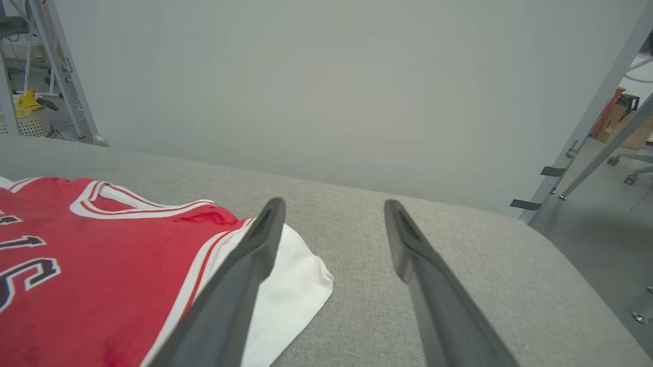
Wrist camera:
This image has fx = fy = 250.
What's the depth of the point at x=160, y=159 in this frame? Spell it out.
forty-one centimetres

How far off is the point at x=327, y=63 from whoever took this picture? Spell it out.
fifty centimetres

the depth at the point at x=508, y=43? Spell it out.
forty-two centimetres

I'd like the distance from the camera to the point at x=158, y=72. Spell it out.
fifty-eight centimetres

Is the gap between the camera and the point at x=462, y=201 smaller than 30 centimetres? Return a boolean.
false

